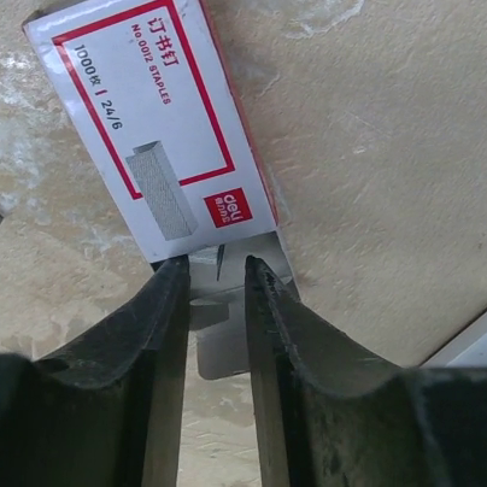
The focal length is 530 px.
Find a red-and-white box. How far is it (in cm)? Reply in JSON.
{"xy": [123, 43], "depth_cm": 10.9}
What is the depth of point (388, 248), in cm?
15.9
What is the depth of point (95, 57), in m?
0.11
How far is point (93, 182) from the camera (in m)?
0.15
